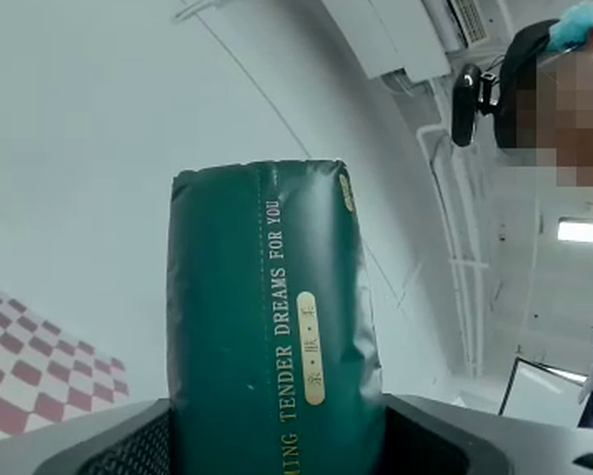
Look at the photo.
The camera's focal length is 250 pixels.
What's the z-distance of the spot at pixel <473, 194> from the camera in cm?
approx. 187 cm
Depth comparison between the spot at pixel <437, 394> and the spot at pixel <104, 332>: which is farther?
the spot at pixel <437, 394>
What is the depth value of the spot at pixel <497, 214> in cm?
approx. 265 cm
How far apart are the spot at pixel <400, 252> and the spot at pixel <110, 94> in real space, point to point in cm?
approx. 226 cm
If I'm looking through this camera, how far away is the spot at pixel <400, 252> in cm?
approx. 218 cm
